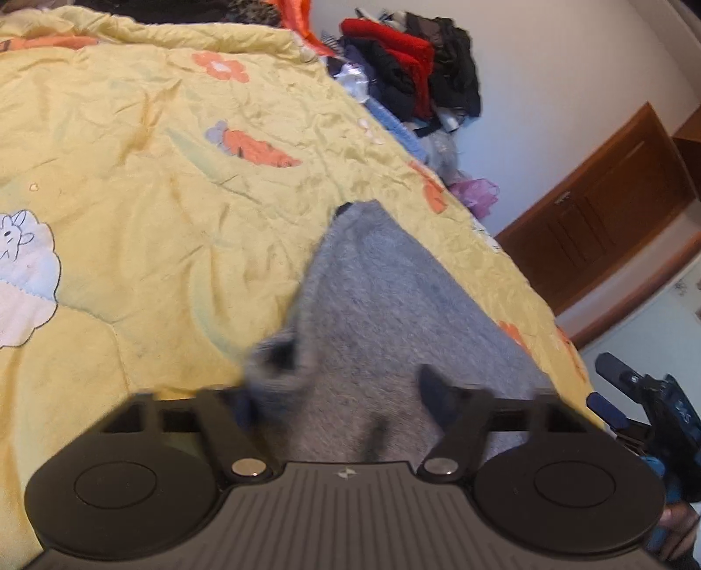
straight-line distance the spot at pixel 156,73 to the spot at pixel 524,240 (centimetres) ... 248.4
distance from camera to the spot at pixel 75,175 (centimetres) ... 12.8
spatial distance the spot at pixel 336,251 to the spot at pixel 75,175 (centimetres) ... 18.6
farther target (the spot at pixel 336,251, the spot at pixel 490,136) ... spot at pixel 490,136
